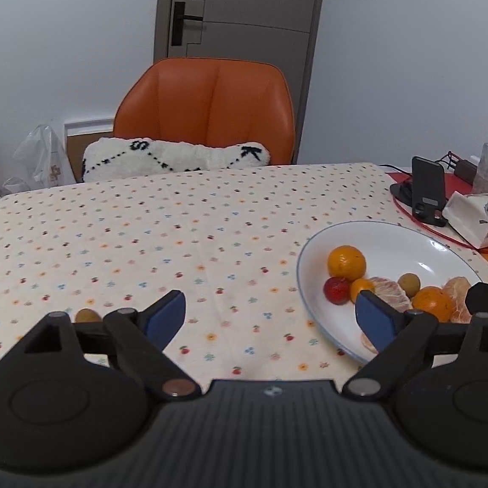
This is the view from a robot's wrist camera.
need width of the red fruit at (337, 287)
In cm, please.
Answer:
The red fruit at (337, 287) is approximately 2.4 cm in width.
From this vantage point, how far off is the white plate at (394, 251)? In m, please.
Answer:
The camera is separated from the white plate at (394, 251) by 0.343 m.
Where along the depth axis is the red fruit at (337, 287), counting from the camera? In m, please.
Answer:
The z-distance from the camera to the red fruit at (337, 287) is 0.279 m.
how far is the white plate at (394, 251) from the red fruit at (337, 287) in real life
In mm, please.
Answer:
Straight-line distance, the red fruit at (337, 287) to the white plate at (394, 251): 106 mm.
